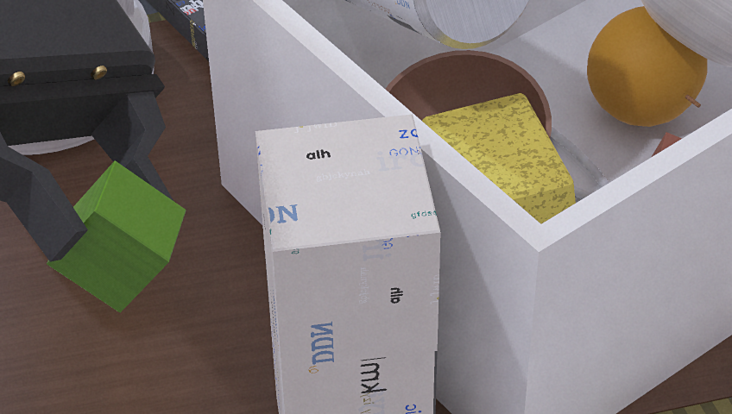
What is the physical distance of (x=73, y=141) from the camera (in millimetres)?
1033

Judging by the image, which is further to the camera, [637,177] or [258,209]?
[258,209]

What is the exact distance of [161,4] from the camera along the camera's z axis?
1.114 m

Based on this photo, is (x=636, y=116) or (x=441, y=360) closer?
(x=441, y=360)

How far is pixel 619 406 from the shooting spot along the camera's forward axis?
35.50 inches

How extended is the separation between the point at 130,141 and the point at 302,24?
33.3 cm

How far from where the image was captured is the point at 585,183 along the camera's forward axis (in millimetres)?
1013

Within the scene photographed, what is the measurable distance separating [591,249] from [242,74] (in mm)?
232

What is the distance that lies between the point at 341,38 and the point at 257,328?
0.172 meters

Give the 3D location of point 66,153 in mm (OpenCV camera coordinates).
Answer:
(-176, -31, 1038)

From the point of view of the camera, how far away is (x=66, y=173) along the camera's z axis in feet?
3.369

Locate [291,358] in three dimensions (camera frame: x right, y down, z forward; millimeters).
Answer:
(-33, 67, 778)

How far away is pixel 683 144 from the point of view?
797 millimetres

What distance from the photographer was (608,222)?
77.8cm

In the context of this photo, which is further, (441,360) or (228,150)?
(228,150)

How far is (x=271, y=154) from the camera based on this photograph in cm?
76.3

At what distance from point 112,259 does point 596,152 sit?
22.79 inches

